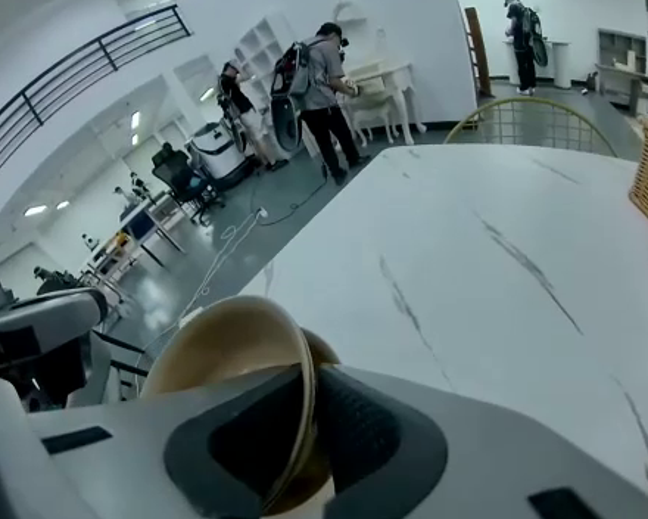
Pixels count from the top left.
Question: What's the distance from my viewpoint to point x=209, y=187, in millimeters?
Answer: 3276mm

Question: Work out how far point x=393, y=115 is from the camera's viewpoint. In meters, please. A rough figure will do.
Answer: 2.02m

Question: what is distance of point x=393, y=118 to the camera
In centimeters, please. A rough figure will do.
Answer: 204cm

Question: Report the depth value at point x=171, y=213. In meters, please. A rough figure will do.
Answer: 3.63m

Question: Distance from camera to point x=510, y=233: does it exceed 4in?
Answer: Yes

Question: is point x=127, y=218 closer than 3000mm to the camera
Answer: Yes

